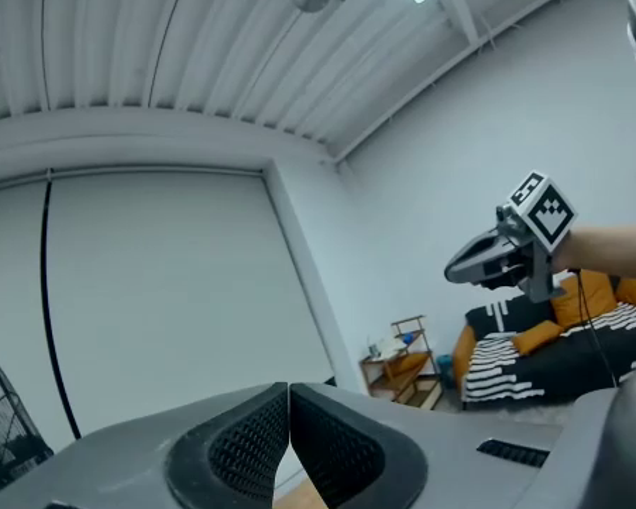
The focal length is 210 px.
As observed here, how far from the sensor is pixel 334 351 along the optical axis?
1.581 metres

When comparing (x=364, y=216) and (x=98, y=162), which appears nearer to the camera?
(x=98, y=162)

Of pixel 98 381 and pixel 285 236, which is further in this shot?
pixel 285 236

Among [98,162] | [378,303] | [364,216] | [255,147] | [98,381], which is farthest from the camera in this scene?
[364,216]

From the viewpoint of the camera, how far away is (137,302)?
35.44 inches

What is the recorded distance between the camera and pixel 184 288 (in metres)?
1.113

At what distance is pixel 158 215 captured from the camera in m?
1.172

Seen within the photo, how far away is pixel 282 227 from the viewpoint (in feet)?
6.036

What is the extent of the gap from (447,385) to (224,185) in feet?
8.789

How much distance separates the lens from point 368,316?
182.5cm

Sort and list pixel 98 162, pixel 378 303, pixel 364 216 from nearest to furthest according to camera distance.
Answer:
pixel 98 162
pixel 378 303
pixel 364 216

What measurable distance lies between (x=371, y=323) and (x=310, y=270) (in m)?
0.724

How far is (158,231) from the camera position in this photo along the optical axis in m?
1.132

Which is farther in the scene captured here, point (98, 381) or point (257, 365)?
point (257, 365)

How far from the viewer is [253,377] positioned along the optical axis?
1167 millimetres

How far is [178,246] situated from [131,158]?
75.1cm

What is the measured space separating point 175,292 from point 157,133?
1.108 m

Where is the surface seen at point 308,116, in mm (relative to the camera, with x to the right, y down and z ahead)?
(-59, -1348, 1931)

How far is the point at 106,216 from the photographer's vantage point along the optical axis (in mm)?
930

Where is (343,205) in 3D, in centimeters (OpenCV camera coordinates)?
(27.1, -52.0, 226.8)

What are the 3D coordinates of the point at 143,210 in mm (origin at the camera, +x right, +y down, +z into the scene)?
(-1116, -319, 1108)

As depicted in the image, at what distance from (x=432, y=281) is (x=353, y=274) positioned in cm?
81.1

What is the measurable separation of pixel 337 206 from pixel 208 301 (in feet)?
5.069
